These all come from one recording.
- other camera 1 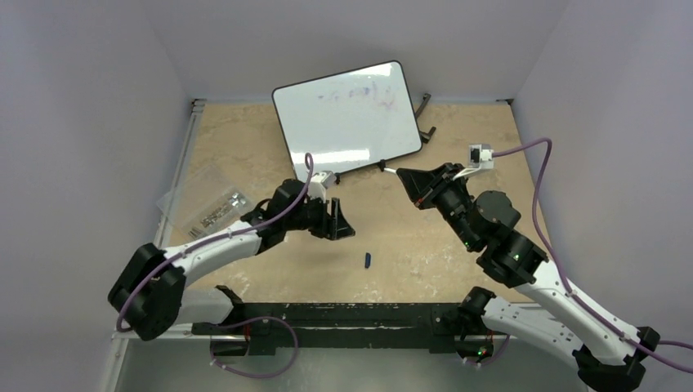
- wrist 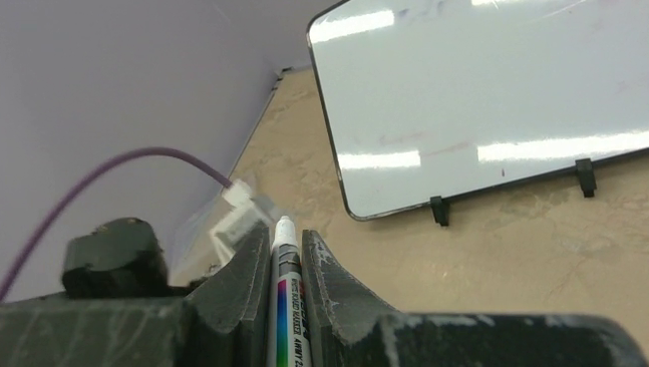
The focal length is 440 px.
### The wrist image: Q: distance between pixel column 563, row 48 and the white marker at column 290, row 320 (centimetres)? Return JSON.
{"estimate_cm": 46.9}

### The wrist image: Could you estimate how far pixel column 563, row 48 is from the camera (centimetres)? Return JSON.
{"estimate_cm": 45.6}

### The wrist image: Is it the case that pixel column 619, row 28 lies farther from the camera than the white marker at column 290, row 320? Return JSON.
{"estimate": true}

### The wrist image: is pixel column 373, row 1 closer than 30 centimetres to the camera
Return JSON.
{"estimate": false}

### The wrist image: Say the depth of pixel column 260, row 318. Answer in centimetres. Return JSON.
{"estimate_cm": 8.5}

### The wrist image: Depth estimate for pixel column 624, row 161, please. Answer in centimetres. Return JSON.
{"estimate_cm": 45.7}

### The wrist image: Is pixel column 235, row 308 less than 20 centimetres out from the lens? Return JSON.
{"estimate": true}

